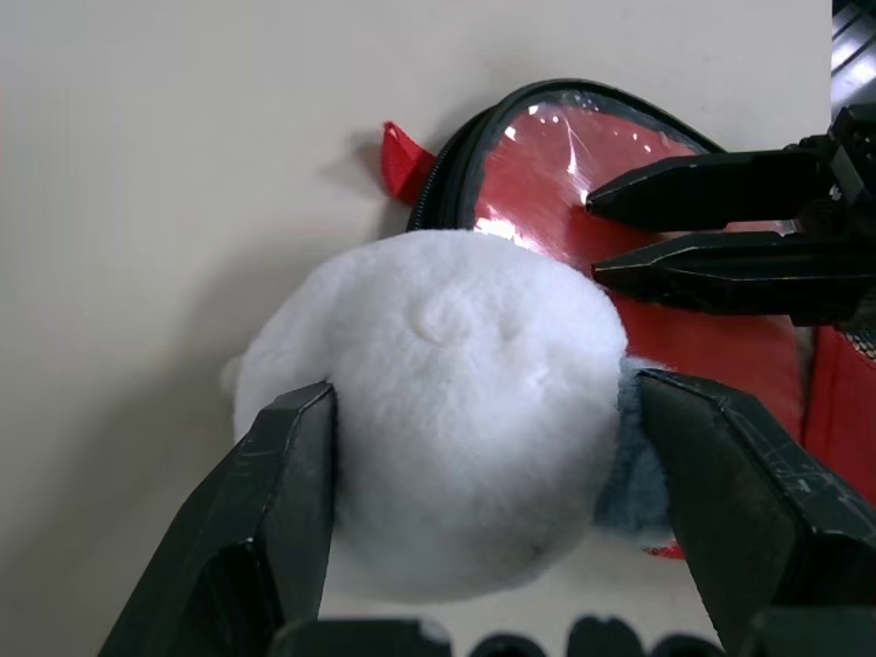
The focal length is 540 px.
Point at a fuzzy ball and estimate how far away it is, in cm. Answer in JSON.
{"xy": [452, 398], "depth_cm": 8.4}
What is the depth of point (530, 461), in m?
0.085
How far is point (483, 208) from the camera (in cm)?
16.7
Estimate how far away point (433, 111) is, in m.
0.196
